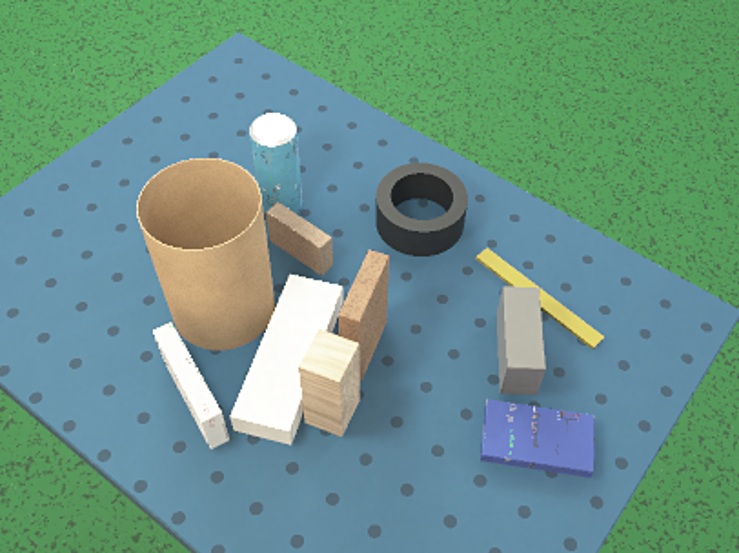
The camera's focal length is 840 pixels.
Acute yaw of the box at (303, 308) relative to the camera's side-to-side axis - 74 deg
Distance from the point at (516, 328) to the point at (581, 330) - 10.5 cm
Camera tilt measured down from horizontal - 54 deg
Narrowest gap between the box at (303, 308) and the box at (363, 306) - 2.6 cm
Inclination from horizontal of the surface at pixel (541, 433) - 0 deg
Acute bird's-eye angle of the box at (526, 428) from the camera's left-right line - 10 deg
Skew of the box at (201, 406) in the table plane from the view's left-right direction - 59 deg
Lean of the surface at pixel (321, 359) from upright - 90 deg
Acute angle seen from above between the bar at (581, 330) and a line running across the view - 46 deg
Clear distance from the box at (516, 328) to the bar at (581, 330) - 1.5 cm
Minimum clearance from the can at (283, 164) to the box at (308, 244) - 1.6 cm
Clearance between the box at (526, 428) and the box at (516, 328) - 1.6 cm
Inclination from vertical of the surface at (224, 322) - 1 deg
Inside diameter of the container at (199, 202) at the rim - 11.7 cm
